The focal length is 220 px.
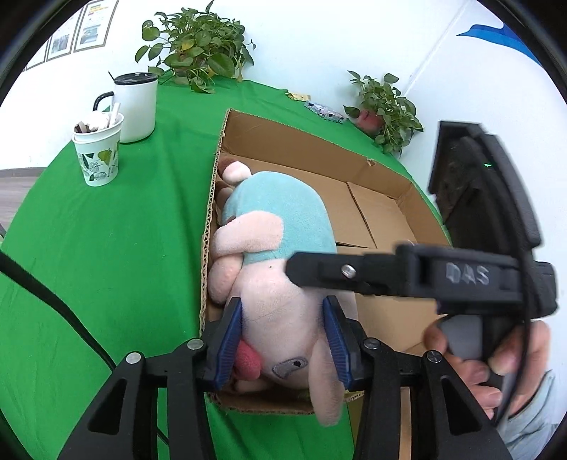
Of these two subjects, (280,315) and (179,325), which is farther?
(179,325)

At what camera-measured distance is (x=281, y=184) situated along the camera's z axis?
0.159 metres

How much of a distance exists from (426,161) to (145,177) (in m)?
1.297

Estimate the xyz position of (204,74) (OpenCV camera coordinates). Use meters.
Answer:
(-0.320, -0.699, 0.653)

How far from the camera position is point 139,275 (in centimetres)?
19.1

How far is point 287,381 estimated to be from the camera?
0.105 meters

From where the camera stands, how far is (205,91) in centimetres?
59.0

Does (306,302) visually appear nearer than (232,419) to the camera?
Yes

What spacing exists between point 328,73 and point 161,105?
1.036 m

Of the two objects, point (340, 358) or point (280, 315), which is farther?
point (280, 315)

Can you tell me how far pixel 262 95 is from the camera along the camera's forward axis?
79.4 cm

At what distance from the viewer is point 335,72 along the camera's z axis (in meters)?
0.973

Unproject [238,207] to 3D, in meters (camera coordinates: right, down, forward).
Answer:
(-0.031, -0.025, 0.148)

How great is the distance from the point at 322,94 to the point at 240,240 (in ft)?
4.461

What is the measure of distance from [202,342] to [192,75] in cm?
97.4

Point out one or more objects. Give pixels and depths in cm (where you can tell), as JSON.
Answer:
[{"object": "black cable", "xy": [40, 288]}, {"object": "green tablecloth", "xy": [106, 230], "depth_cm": 19.9}, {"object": "pink plush pig", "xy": [276, 269], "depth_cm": 11.6}, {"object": "white lidded mug", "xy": [136, 103], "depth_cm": 27.9}, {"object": "patterned paper cup", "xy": [97, 152]}, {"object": "open cardboard box", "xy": [383, 212]}]

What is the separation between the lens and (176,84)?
582 millimetres

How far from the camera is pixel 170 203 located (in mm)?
259
